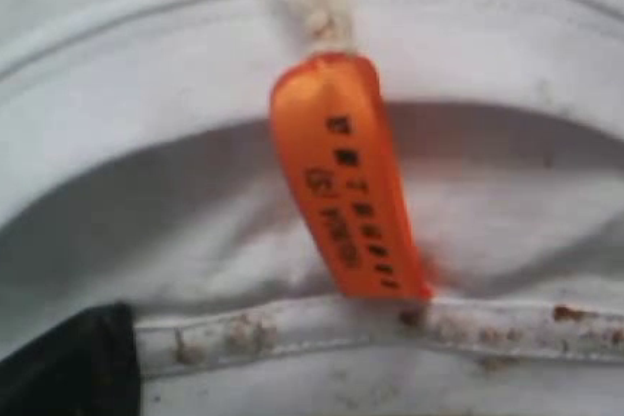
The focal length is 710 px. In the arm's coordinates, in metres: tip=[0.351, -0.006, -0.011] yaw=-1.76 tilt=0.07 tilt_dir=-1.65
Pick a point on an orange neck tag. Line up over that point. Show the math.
Orange neck tag: at (346, 179)
Where the gripper would land: (420, 340)
Offset right in the picture ≈ -0.011 m
Offset up in the picture ≈ 0.038 m
Picture right, in the arm's axes = (cos(yaw), sin(yaw)) = (cos(-1.76), sin(-1.76)) = (-0.188, -0.982)
Picture up, in the arm's axes = (-sin(yaw), cos(yaw)) = (0.982, -0.188)
Move = offset right × picture right + offset up × picture up = -0.011 × (-0.188, -0.982) + 0.038 × (0.982, -0.188) = (0.039, 0.004) m
New position = tip + move = (0.351, -0.006) + (0.039, 0.004) = (0.390, -0.002) m
Distance to move = √(0.039² + 0.004²) = 0.039 m
Lined up before moving (within 0.02 m)? 0.039 ≥ 0.02, so no
